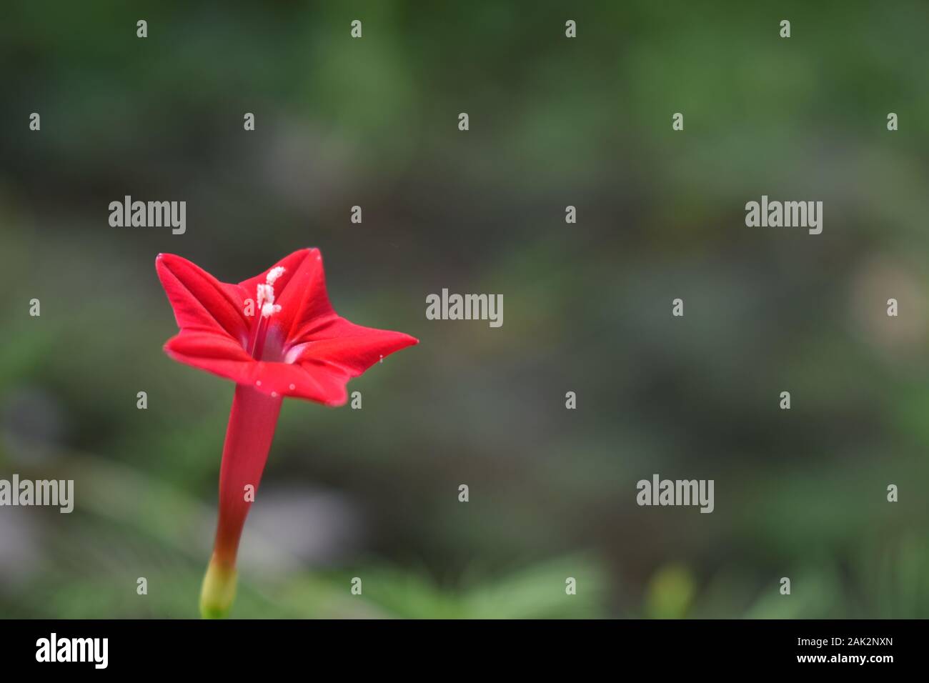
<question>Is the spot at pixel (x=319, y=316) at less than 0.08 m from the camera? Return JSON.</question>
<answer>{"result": false}</answer>
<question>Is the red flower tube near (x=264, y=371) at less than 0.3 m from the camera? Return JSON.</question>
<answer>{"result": true}</answer>
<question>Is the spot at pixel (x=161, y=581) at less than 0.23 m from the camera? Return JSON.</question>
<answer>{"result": true}</answer>
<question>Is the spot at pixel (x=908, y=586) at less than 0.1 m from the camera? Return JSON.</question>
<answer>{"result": false}</answer>
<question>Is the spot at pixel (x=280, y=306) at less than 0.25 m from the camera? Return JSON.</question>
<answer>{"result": true}</answer>
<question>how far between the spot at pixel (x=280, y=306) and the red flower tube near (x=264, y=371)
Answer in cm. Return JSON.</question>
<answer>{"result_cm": 1.5}</answer>
